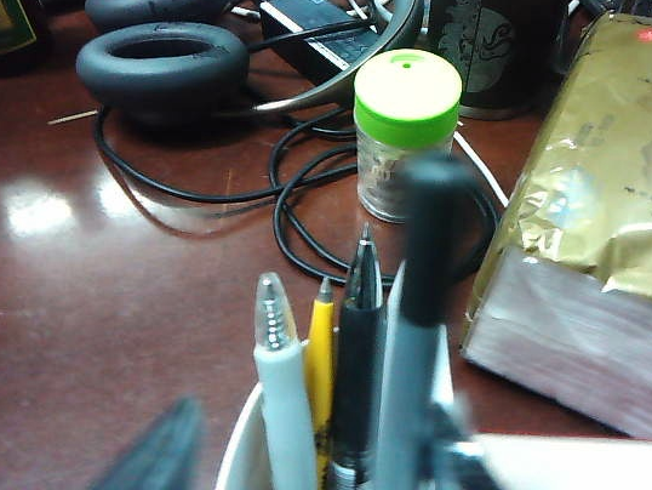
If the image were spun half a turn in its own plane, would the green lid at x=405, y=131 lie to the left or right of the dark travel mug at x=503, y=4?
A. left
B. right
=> B. right
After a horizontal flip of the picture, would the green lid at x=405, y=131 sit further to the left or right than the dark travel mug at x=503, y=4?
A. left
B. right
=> B. right
